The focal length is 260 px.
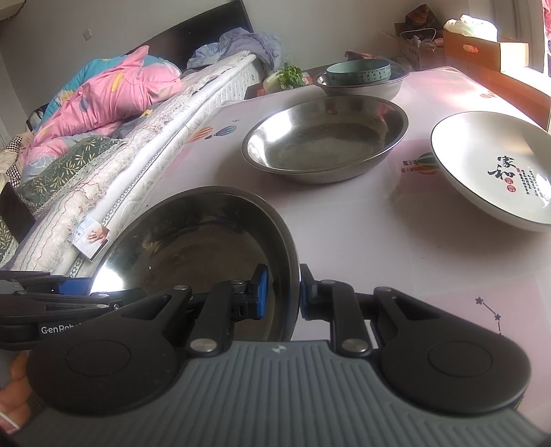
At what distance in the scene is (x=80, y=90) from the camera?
62.1 centimetres

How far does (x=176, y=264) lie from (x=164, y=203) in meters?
0.051

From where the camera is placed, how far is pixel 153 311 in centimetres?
7.4

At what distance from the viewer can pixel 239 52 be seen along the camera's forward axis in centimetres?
123.8

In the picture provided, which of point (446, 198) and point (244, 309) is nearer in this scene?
point (244, 309)

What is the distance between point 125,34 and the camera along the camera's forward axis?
1.500 m

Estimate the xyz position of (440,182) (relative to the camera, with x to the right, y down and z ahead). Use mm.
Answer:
(153, -26, 207)

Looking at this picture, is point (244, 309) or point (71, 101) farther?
point (71, 101)

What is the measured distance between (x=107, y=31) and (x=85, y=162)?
6.870 feet

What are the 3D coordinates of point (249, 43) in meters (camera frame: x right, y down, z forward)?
(-0.176, -1.004, 1.308)

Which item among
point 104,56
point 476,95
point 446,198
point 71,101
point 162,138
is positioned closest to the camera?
point 446,198

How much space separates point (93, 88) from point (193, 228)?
81.4 cm

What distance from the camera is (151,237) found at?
0.653 feet

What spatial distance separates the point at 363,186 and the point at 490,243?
131 millimetres

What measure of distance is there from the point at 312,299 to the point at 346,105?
29.9 centimetres

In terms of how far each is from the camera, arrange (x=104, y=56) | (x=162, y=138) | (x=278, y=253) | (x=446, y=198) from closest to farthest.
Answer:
(x=278, y=253), (x=446, y=198), (x=162, y=138), (x=104, y=56)

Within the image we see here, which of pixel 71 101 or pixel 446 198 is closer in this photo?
pixel 446 198

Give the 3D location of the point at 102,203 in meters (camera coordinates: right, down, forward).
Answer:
(-0.303, -0.011, 0.369)

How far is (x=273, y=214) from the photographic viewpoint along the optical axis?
0.156 metres

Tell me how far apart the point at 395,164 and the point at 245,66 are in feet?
3.842

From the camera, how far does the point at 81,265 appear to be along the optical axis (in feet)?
1.062

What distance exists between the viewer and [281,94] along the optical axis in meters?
0.531

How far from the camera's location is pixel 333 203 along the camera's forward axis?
0.760 feet
